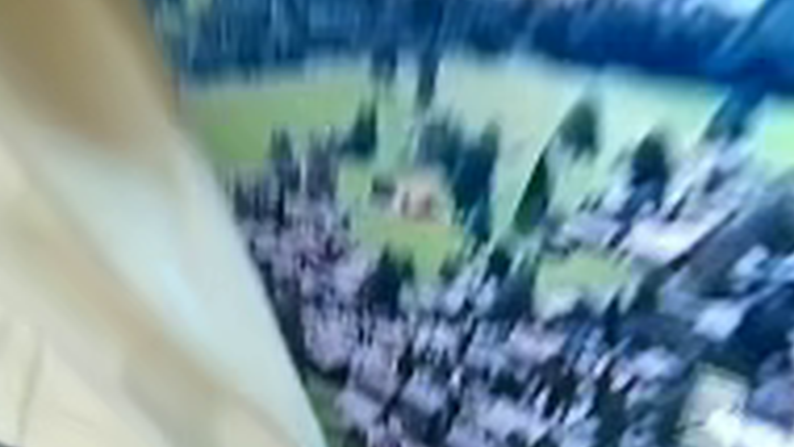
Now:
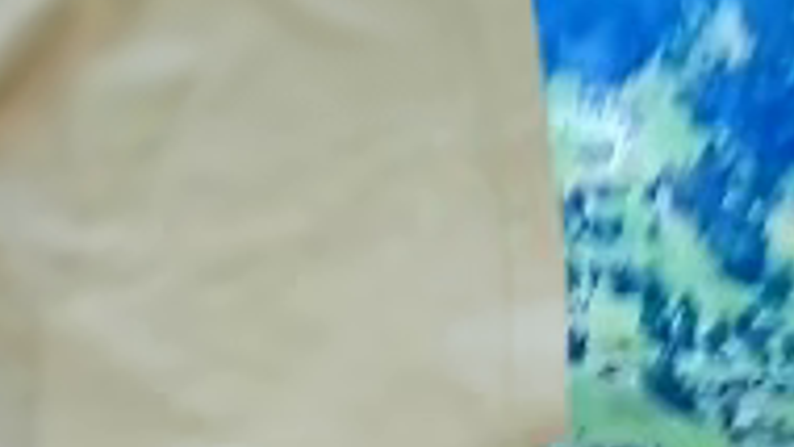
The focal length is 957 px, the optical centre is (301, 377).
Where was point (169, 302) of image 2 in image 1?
out of view
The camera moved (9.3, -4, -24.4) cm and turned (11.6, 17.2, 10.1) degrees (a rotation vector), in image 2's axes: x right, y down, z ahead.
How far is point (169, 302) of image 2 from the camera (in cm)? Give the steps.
Same point in image 1: out of view, so can't triangulate
Depth ≈ 40.2 cm
